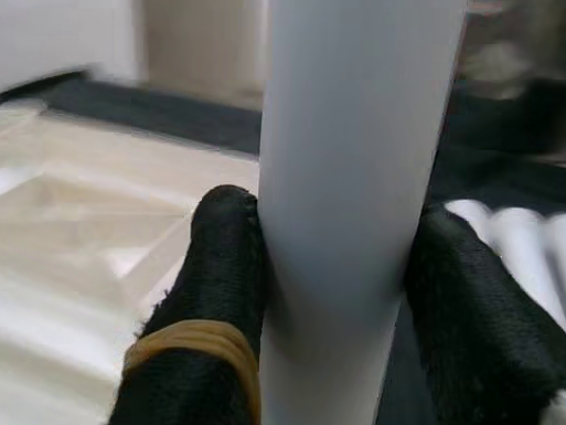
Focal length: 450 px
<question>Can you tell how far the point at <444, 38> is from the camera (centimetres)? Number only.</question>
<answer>6.5</answer>
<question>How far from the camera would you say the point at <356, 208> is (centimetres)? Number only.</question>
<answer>7.3</answer>
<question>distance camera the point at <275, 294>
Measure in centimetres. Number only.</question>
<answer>8.4</answer>
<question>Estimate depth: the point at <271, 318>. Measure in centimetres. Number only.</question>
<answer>8.7</answer>
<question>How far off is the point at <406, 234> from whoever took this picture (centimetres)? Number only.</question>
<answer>8.0</answer>
